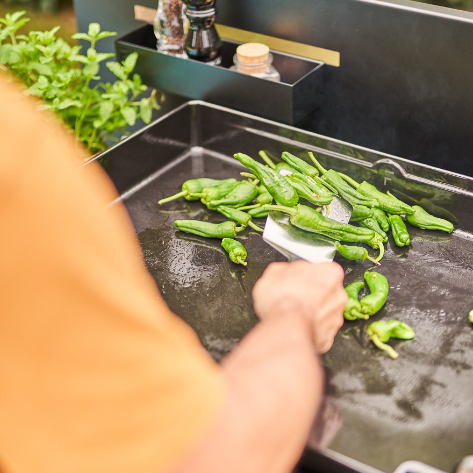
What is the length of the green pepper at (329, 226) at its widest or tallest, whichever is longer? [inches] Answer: 5.4 in.
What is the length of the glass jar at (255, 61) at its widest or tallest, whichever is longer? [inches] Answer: 2.4 in.
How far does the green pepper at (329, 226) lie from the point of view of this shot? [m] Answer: 0.850 m.
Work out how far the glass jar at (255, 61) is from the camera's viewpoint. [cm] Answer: 94.4 cm.
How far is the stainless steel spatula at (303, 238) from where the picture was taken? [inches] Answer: 33.6 in.
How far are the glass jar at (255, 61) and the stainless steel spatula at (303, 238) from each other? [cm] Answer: 23.7 cm.
